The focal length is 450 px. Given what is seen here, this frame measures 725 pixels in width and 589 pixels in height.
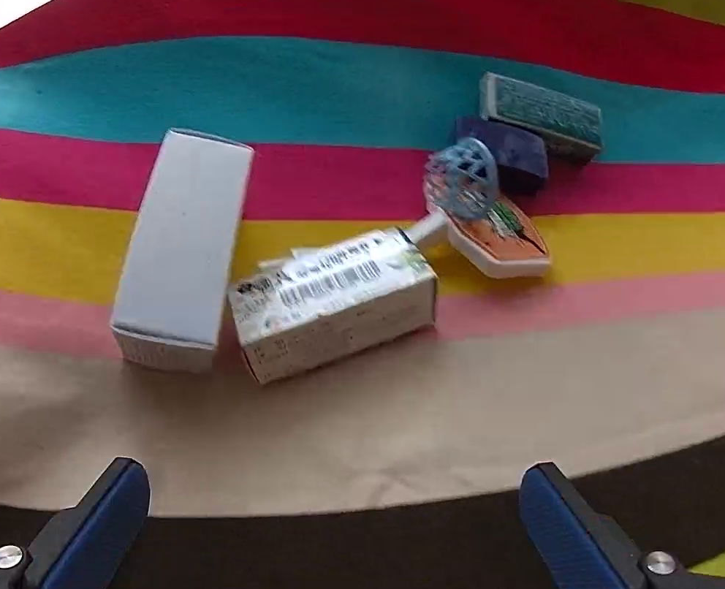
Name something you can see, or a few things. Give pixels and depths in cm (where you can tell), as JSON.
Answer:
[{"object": "printed carton", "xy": [332, 302], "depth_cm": 15.3}, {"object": "striped cloth", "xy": [341, 69], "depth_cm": 22.3}, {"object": "plain white box", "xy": [183, 248], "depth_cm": 14.5}, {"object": "dark blue block", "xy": [502, 153]}, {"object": "orange-and-white case", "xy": [502, 244], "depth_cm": 18.1}, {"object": "teal box", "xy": [542, 112], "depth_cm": 21.1}]

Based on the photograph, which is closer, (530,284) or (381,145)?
(530,284)

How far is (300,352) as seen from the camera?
0.518 ft

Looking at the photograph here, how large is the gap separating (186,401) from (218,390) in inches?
0.53

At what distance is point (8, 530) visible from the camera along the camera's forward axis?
0.340 feet

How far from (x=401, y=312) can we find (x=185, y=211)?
8.6cm

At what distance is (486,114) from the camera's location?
0.693 feet

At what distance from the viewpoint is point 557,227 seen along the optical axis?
20.8 cm

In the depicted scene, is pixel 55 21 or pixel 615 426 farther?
pixel 55 21

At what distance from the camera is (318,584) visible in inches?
4.53

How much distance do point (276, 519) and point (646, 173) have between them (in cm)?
27.2

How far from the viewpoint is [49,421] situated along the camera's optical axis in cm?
13.3

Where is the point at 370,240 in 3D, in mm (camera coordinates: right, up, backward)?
(3, 21, -172)

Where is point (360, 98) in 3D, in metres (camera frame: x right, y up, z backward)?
(0.000, 0.105, -0.226)

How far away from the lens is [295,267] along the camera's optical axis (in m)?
0.17

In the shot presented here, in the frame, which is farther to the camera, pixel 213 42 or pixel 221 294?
pixel 213 42

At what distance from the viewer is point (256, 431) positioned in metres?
0.15

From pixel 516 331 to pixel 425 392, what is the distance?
4.6 cm
